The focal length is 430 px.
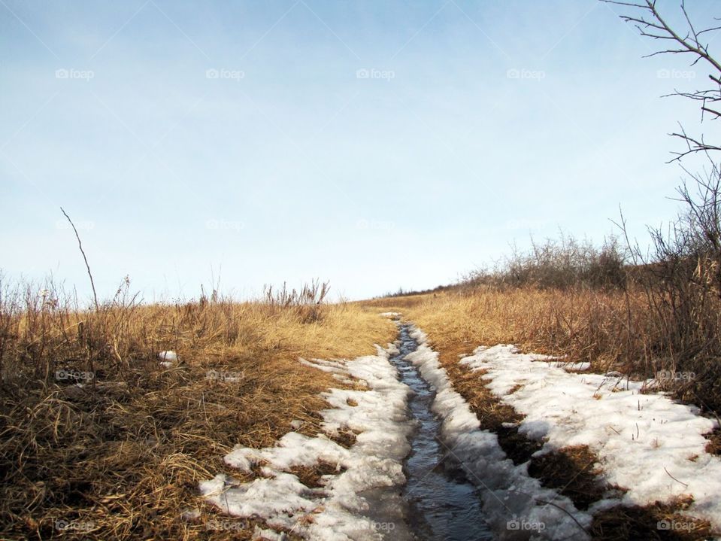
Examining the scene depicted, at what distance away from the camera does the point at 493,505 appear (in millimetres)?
4188

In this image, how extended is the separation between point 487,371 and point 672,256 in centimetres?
363

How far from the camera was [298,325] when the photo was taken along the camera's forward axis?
11.6 m

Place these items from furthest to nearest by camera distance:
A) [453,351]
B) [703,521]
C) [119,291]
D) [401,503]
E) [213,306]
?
1. [453,351]
2. [213,306]
3. [119,291]
4. [401,503]
5. [703,521]

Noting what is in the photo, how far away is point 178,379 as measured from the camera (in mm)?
5544

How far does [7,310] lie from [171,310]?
162 inches

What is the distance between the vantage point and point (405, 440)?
19.4ft

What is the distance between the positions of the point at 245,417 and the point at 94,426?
4.96 ft

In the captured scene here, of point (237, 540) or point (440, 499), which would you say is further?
point (440, 499)

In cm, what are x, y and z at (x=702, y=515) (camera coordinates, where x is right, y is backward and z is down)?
(241, -304, 172)

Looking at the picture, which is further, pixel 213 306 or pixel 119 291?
pixel 213 306

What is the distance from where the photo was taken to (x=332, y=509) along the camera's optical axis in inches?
151

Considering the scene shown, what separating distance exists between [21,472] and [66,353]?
7.09 feet

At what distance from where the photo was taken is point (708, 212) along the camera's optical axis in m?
5.54

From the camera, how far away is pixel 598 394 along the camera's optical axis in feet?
18.0

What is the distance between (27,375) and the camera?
4463mm

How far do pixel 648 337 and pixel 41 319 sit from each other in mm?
8185

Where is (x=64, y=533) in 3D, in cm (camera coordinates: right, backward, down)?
(-198, -289, 176)

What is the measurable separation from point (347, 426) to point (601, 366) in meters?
4.13

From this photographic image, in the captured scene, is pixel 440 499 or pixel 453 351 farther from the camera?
pixel 453 351

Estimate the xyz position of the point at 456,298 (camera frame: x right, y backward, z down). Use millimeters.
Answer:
(4930, -22150, 1444)

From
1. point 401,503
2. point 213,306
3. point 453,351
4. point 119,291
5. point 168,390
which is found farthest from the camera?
point 453,351

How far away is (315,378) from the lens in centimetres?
733
